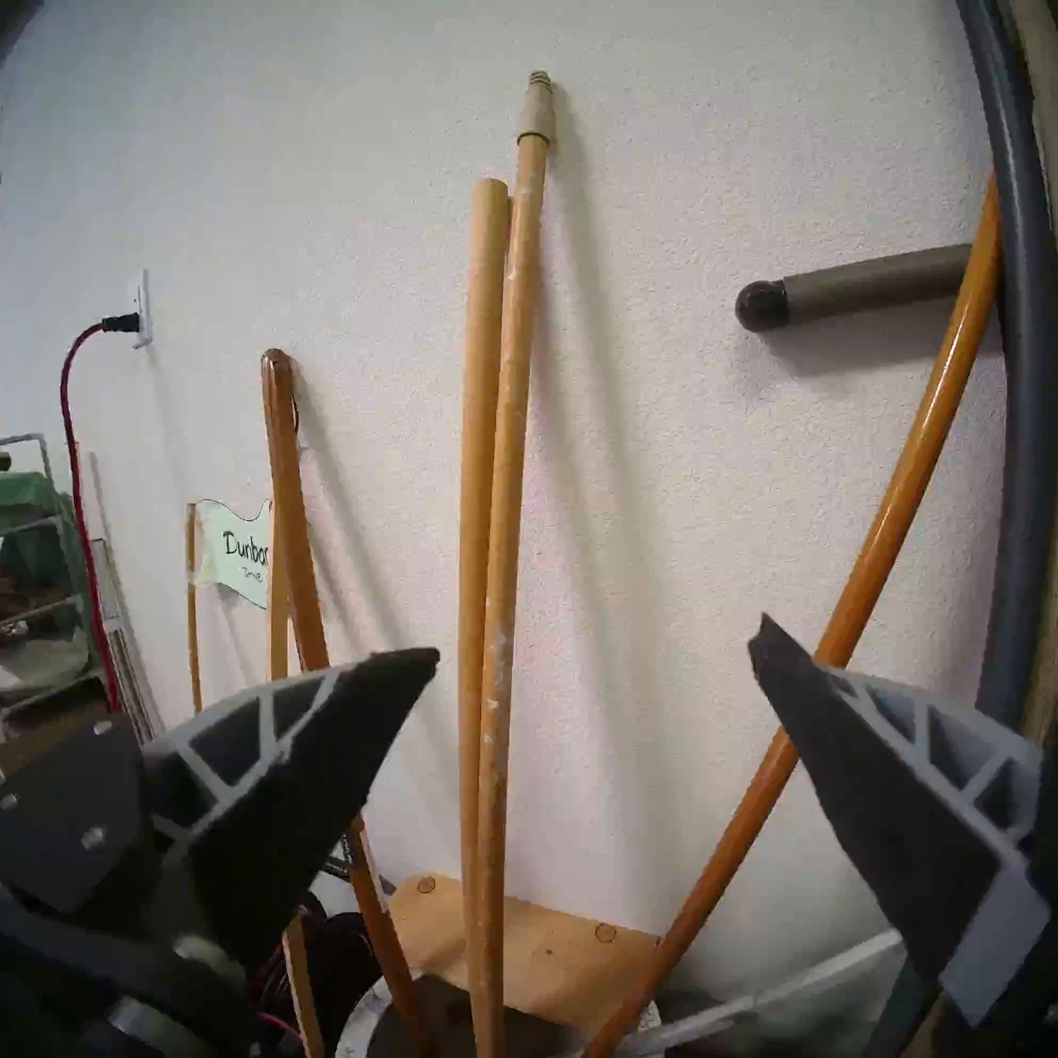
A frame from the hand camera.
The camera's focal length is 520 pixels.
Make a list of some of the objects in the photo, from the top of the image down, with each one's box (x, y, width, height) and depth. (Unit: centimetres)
wooden pole: [471, 71, 82, 987], 39.5 cm
wooden pole: [458, 178, 52, 804], 42.9 cm
wooden pole: [584, 181, 416, 877], 30.2 cm
white wall outlet: [129, 268, 24, 81], 68.6 cm
wooden pole: [262, 349, 172, 707], 55.0 cm
white sign: [195, 500, 77, 108], 70.2 cm
wooden pole: [267, 503, 22, 178], 58.2 cm
wooden board: [389, 874, 270, 158], 55.3 cm

